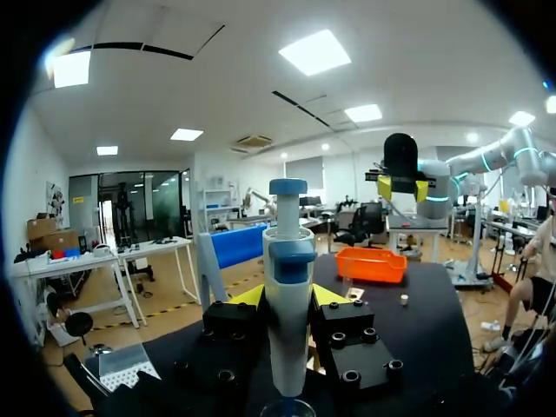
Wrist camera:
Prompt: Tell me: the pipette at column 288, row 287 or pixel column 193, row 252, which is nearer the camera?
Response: pipette at column 288, row 287

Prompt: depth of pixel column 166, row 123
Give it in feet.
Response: 8.2

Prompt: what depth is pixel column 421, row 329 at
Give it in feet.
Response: 1.0

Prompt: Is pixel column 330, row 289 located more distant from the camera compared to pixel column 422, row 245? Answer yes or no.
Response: no

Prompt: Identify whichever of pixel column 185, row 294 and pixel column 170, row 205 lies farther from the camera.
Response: pixel column 170, row 205

